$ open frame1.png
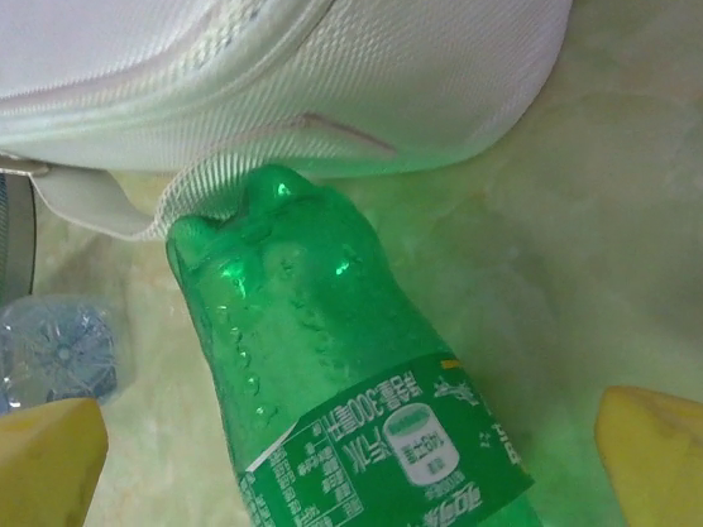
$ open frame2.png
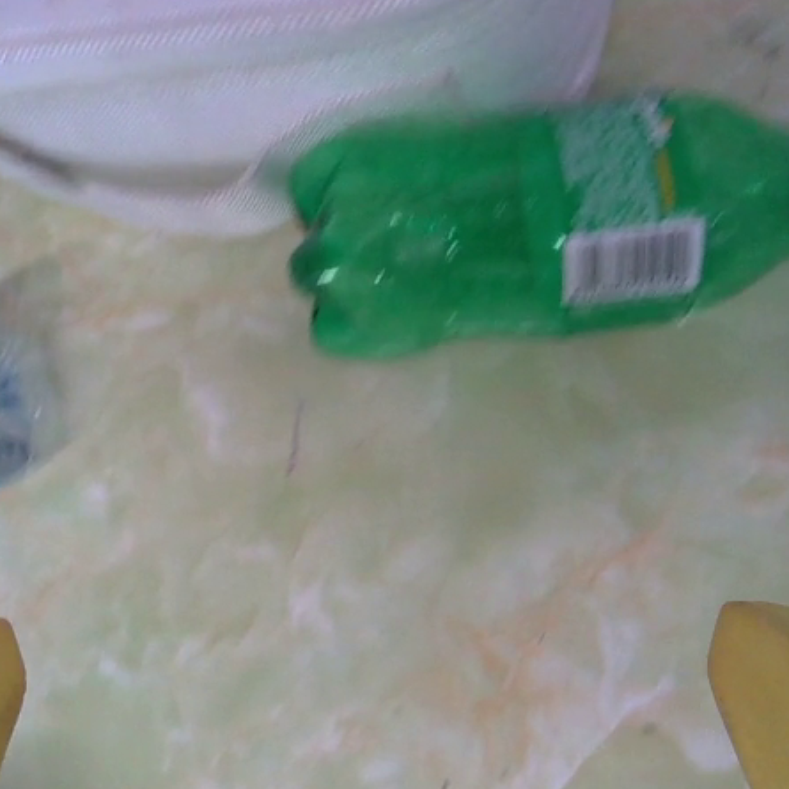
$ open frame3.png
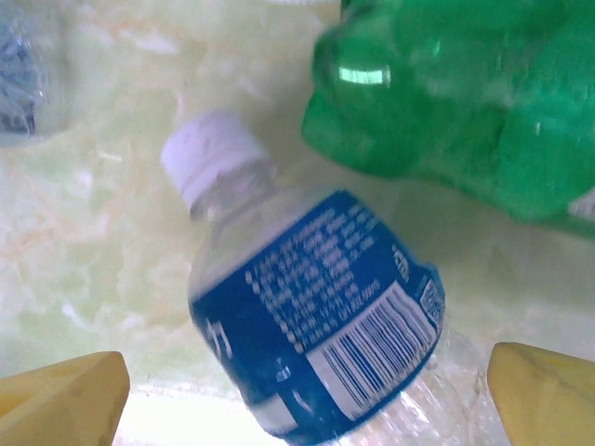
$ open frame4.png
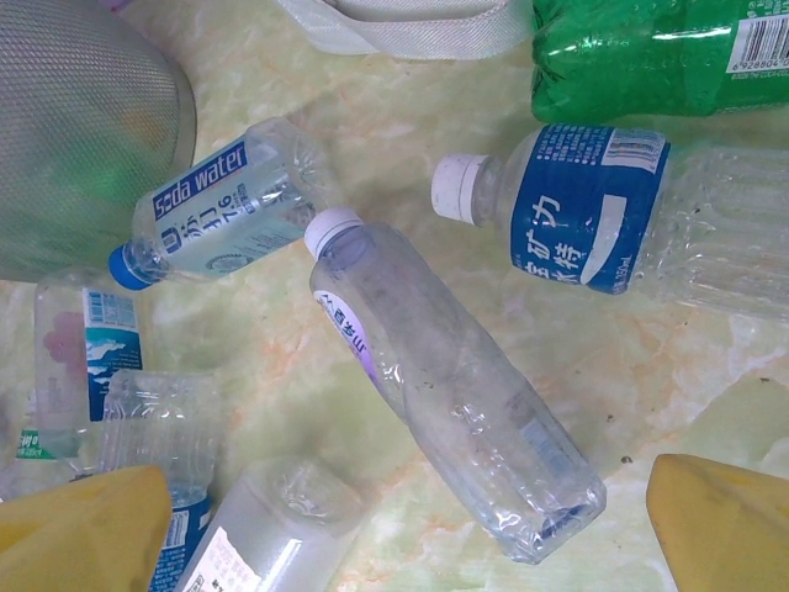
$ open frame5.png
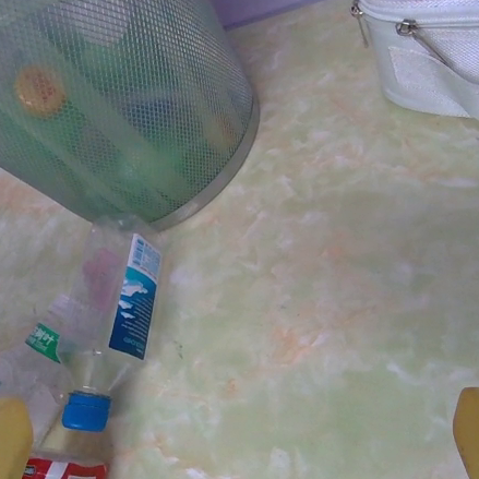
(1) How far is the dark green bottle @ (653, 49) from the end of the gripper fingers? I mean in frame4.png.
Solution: 17.3 cm
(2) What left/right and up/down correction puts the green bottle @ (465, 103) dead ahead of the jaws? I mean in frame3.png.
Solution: 3.3 cm right and 6.3 cm up
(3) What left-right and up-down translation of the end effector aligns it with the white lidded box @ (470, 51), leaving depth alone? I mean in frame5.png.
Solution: 13.4 cm right and 7.3 cm up
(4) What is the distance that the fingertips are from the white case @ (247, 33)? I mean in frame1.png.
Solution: 6.9 cm
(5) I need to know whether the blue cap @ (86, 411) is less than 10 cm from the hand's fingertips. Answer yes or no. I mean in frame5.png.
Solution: no
